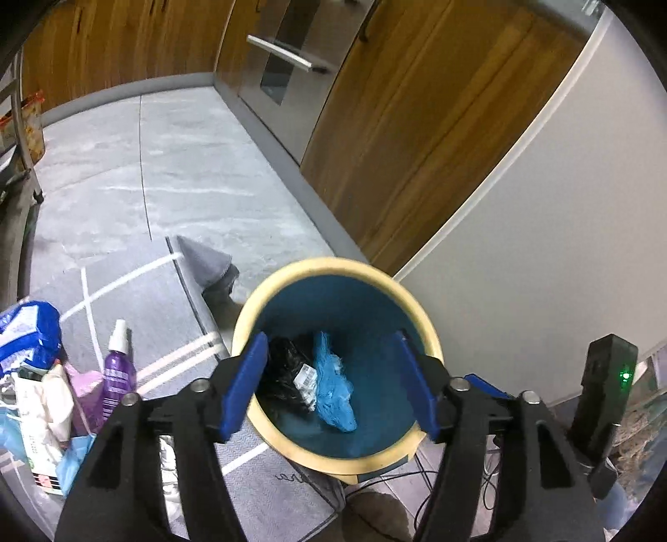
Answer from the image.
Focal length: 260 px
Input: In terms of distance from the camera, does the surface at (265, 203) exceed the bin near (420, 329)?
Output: yes
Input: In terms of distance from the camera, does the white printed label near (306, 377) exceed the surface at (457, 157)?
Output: yes
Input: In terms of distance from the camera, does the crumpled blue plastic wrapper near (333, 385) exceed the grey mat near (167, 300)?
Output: yes
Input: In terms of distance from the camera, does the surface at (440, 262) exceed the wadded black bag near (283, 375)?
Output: no
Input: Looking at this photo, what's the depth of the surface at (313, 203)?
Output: 69.1 centimeters
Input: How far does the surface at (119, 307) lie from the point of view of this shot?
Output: 21.9 centimeters
